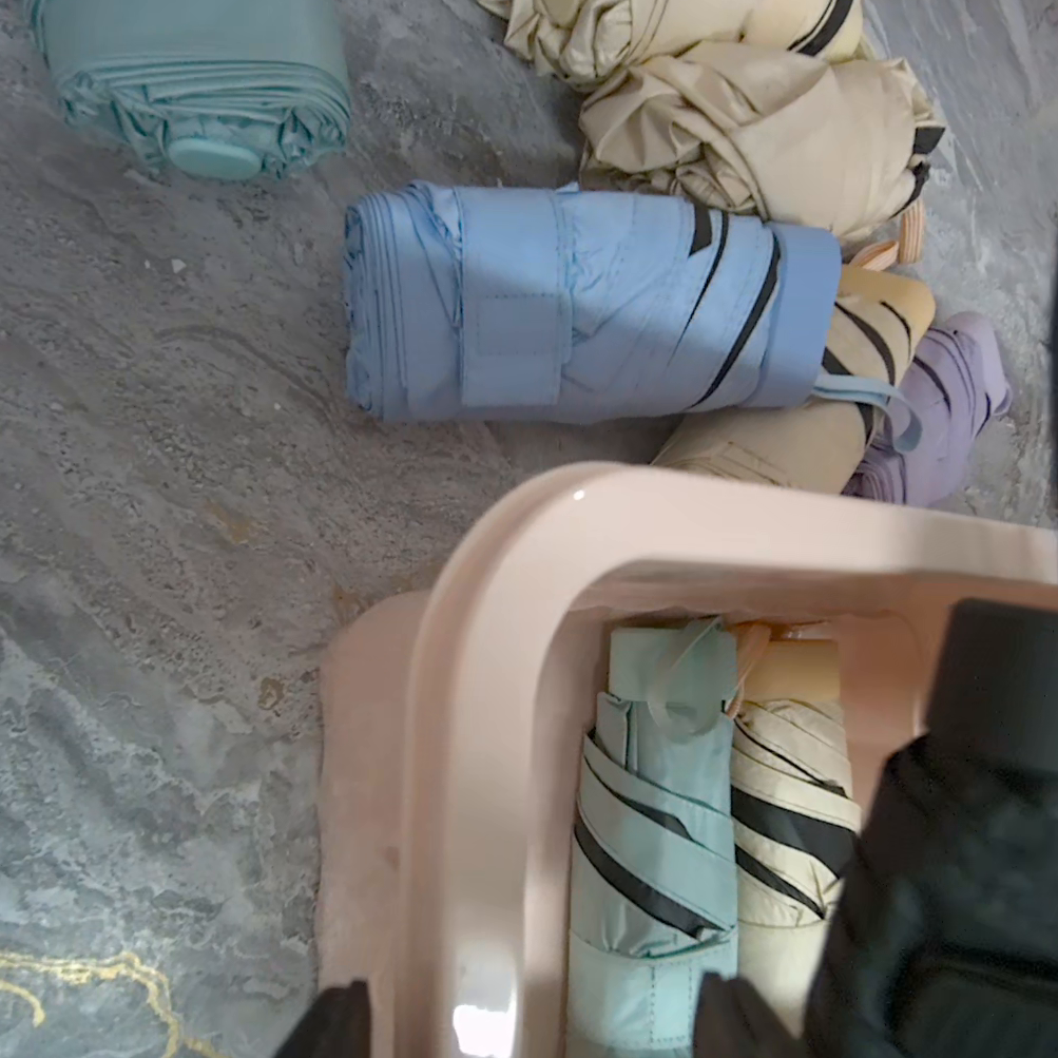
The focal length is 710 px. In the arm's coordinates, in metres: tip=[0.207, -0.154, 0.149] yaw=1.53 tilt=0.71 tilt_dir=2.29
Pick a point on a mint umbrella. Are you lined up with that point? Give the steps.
Mint umbrella: pixel (648, 833)
Spot straight below the gripper: (288, 787)
Gap right in the image: about 0.084 m
Gap up in the image: about -0.011 m
Image right, in the arm's axes = (cos(yaw), sin(yaw)) = (cos(1.53), sin(1.53)) = (0.041, 0.999)
Image up, in the arm's axes = (-sin(yaw), cos(yaw)) = (-0.999, 0.041)
Move = gap right * image right + gap up * image up = 0.084 * (0.041, 0.999) + (-0.011) * (-0.999, 0.041) = (0.014, 0.083) m
New position = tip + move = (0.207, -0.154) + (0.014, 0.083) = (0.221, -0.071) m
Distance to move = sqrt(0.014^2 + 0.083^2) = 0.084 m
Lined up (within 0.02 m)? 0.084 >= 0.02, so no
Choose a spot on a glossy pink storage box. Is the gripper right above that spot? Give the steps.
Glossy pink storage box: pixel (496, 640)
Spot straight below the gripper: (288, 787)
Gap right in the image: about -0.008 m (measured in the arm's xy plane; from this camera angle, the point appears right of the landing spot)
Gap up in the image: about 0.046 m
Image right, in the arm's axes = (cos(yaw), sin(yaw)) = (cos(1.53), sin(1.53)) = (0.041, 0.999)
Image up, in the arm's axes = (-sin(yaw), cos(yaw)) = (-0.999, 0.041)
Move = gap right * image right + gap up * image up = -0.008 * (0.041, 0.999) + 0.046 * (-0.999, 0.041) = (-0.046, -0.006) m
New position = tip + move = (0.207, -0.154) + (-0.046, -0.006) = (0.161, -0.160) m
Distance to move = sqrt((-0.046)^2 + (-0.006)^2) = 0.046 m
Lined up (within 0.02 m)? 0.046 >= 0.02, so no
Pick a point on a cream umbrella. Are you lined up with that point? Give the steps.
Cream umbrella: pixel (790, 796)
Spot straight below the gripper: (288, 787)
Gap right in the image: about 0.129 m
Gap up in the image: about -0.004 m
Image right, in the arm's axes = (cos(yaw), sin(yaw)) = (cos(1.53), sin(1.53)) = (0.041, 0.999)
Image up, in the arm's axes = (-sin(yaw), cos(yaw)) = (-0.999, 0.041)
Move = gap right * image right + gap up * image up = 0.129 * (0.041, 0.999) + (-0.004) * (-0.999, 0.041) = (0.009, 0.129) m
New position = tip + move = (0.207, -0.154) + (0.009, 0.129) = (0.216, -0.025) m
Distance to move = sqrt(0.009^2 + 0.129^2) = 0.129 m
Lined up (within 0.02 m)? 0.129 >= 0.02, so no
